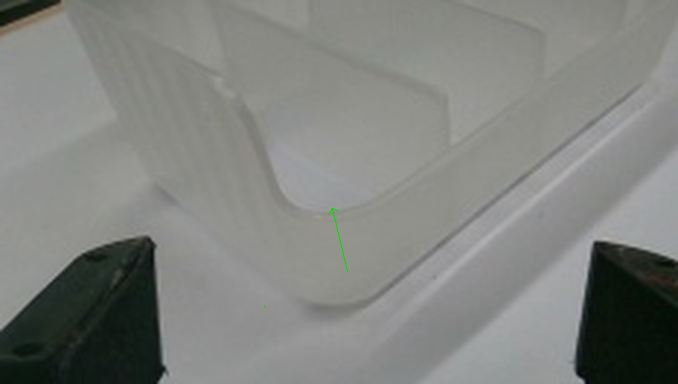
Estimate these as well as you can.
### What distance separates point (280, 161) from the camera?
10.9 inches

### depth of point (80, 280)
3.3 inches

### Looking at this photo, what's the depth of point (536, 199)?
9.9 inches

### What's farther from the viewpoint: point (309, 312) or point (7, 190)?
point (7, 190)

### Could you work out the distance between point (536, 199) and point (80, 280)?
7.9 inches

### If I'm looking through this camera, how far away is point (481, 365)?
7.7 inches

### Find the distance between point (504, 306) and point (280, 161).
4.5 inches

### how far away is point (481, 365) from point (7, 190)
8.6 inches

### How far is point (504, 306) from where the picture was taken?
8.4 inches

